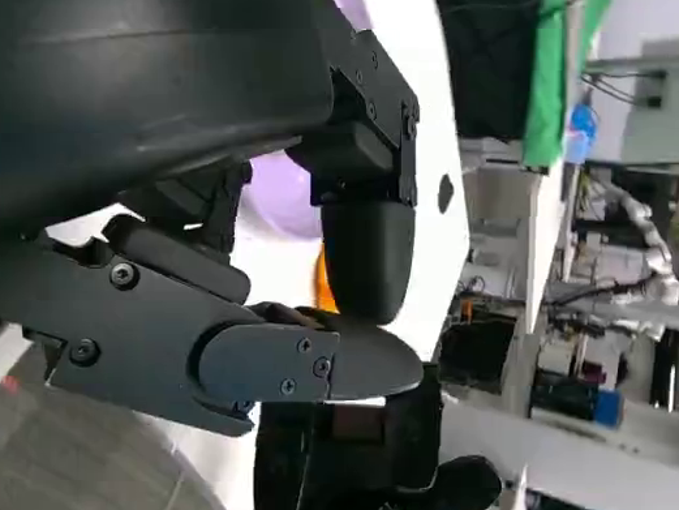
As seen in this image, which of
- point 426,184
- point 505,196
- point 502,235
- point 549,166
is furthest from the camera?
point 505,196

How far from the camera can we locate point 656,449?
14.002 ft

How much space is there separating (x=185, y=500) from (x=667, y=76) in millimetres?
1861

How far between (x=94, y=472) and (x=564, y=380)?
14.309 feet

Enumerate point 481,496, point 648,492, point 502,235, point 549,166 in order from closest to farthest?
point 481,496
point 549,166
point 502,235
point 648,492

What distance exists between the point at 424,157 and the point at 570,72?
57.1 centimetres

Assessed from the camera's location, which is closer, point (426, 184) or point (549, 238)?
point (426, 184)

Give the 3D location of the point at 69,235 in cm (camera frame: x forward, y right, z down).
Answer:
(22.2, -11.7, -0.9)

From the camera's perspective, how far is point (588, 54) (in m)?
1.491

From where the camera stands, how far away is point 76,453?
44.54 inches

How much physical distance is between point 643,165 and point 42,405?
1.545m

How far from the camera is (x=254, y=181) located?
1.101ft

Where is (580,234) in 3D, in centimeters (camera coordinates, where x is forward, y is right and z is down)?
(289.8, 136.7, -11.9)

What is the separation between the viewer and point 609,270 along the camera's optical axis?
9.383 ft

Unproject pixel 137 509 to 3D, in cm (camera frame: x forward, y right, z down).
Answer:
(131.8, -52.5, 66.3)

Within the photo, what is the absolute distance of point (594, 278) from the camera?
276.3 cm

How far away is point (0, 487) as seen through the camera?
38.84 inches

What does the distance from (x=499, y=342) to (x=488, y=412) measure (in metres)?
0.581

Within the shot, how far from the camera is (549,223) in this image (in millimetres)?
1457

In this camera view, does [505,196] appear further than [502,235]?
Yes

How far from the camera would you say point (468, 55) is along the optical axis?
979 millimetres

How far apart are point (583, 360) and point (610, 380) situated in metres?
0.270

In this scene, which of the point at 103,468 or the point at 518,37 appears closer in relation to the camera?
the point at 518,37
